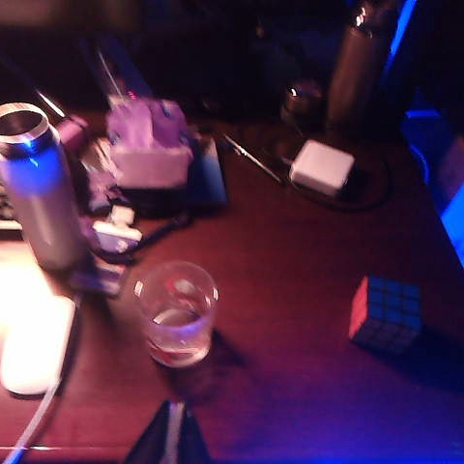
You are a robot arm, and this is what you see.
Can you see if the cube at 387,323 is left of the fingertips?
no
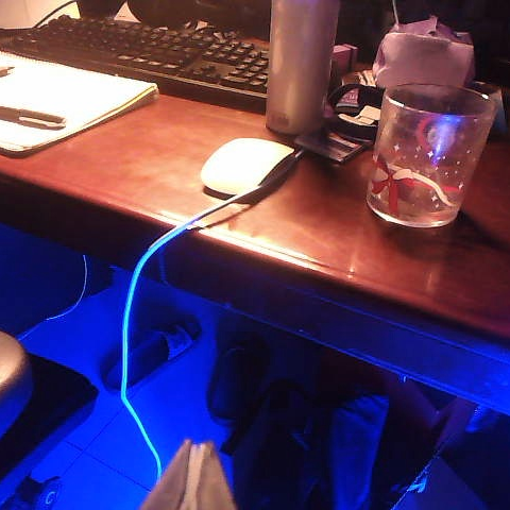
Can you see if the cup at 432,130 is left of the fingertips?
no
